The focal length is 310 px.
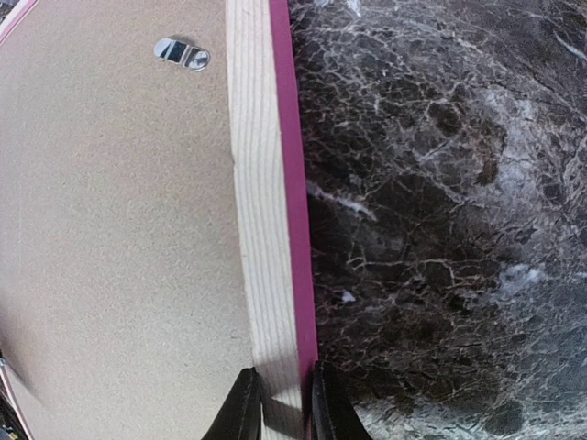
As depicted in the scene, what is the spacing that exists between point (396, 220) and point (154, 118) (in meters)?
0.089

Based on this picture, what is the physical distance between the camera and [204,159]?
3.90 inches

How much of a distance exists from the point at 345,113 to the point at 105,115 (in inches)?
3.71

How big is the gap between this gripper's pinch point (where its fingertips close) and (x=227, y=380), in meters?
0.024

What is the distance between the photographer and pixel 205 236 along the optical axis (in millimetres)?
101

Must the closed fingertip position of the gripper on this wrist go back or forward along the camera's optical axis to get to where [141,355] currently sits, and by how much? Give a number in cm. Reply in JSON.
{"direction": "forward", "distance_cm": 2.1}

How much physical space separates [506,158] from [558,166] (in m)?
0.018

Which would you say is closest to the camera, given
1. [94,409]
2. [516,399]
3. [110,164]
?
[516,399]

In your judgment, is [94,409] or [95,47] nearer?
[95,47]

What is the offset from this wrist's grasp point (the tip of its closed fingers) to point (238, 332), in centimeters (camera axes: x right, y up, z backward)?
(-1.6, 1.4, -0.7)

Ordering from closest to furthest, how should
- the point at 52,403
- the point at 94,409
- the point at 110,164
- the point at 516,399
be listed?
1. the point at 516,399
2. the point at 110,164
3. the point at 94,409
4. the point at 52,403

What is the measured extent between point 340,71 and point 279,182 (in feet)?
0.140

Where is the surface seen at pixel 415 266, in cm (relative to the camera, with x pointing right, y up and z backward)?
(3.9, -1.4, -8.8)

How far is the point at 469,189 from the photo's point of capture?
80 millimetres

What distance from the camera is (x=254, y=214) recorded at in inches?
3.34

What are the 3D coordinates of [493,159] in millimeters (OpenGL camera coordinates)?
(61, 18, -76)

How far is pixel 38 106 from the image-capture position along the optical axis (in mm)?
126

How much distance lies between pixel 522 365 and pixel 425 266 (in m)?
0.052

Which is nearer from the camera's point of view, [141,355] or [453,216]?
[453,216]

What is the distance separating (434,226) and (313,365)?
5.3cm

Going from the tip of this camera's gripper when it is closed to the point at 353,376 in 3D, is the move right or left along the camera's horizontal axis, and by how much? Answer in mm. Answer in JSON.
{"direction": "right", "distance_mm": 23}

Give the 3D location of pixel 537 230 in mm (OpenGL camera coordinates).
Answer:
(75, -3, -73)

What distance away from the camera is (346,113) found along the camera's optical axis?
0.091m

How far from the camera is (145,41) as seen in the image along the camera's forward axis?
102 millimetres

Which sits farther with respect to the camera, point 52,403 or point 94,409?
point 52,403

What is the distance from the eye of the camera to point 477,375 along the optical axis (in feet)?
0.269

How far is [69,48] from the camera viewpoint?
0.381 feet
